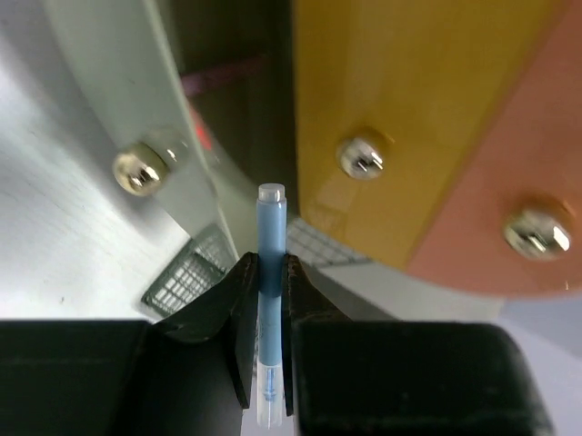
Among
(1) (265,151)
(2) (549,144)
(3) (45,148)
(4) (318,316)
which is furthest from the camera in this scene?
(1) (265,151)

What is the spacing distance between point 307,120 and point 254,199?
10.0 centimetres

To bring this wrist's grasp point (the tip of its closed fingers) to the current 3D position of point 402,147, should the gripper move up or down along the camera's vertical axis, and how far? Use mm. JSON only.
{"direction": "up", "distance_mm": 48}

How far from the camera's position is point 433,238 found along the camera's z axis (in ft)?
0.63

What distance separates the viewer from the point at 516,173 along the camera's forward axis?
0.13m

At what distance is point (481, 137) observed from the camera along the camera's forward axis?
0.12 m

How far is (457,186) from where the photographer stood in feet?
0.49

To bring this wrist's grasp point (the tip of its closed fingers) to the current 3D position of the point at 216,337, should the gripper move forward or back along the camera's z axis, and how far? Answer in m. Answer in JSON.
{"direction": "back", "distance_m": 0.085}

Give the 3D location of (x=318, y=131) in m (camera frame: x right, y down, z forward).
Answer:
(0.017, -0.044, 0.174)

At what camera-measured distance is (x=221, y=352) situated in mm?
54

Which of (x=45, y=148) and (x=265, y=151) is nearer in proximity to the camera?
(x=45, y=148)

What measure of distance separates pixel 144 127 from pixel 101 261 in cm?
14.2

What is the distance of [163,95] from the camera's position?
0.388 feet

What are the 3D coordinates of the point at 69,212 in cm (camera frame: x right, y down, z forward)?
(-12.6, -0.6, 20.8)

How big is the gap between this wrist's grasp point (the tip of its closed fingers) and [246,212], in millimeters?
109

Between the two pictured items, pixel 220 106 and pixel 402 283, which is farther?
pixel 402 283

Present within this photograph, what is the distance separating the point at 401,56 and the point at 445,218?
8.5 centimetres

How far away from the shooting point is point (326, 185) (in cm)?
20.8

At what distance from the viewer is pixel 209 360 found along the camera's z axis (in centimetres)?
4.7

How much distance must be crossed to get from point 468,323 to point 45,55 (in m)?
0.20

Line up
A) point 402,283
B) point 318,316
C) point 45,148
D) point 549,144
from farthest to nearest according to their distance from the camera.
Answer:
1. point 402,283
2. point 45,148
3. point 549,144
4. point 318,316

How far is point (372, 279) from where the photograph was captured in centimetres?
34.3

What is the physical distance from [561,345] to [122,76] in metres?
0.86

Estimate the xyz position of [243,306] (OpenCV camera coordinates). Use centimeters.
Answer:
(-1.0, 2.2, 9.1)

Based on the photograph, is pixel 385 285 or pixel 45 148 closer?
pixel 45 148

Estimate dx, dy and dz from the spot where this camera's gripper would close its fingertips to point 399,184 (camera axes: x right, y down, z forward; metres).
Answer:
(0.061, -0.034, 0.022)

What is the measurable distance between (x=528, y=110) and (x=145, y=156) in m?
0.14
